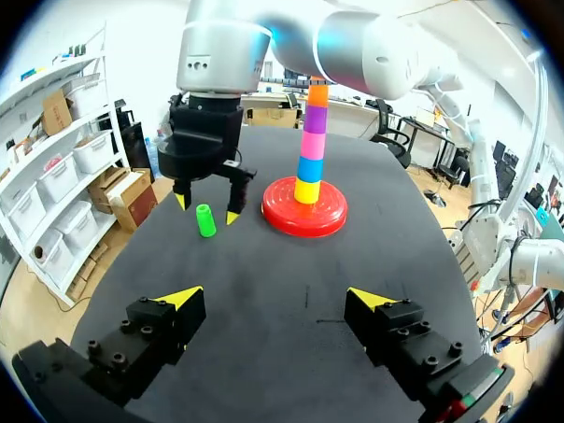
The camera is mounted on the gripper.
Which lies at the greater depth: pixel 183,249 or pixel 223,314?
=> pixel 183,249
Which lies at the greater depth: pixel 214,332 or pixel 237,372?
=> pixel 214,332
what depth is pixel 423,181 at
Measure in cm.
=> roughly 232.7cm
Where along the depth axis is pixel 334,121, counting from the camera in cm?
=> roughly 268.3cm
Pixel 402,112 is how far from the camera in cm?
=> roughly 237.9cm
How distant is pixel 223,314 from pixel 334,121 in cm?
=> roughly 300.6cm
